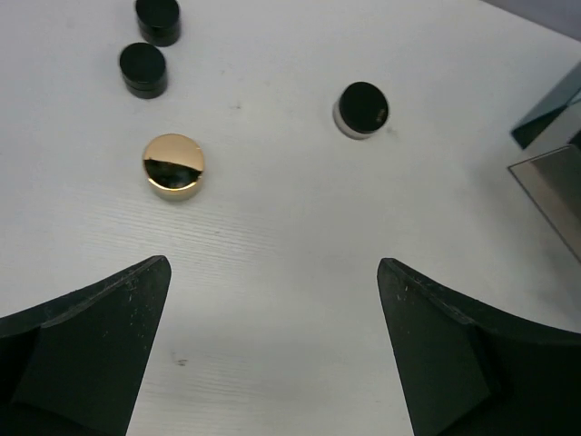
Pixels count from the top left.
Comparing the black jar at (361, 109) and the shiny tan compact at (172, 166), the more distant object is the black jar.
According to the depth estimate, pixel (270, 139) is 39.9 cm from the camera.
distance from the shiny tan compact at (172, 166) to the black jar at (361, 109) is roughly 22.3 cm
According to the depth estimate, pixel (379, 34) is 46.7 cm from the camera.
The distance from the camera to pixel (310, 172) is 40.5 cm.
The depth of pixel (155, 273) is 13.5 cm.
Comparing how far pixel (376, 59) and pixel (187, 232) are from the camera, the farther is pixel (376, 59).
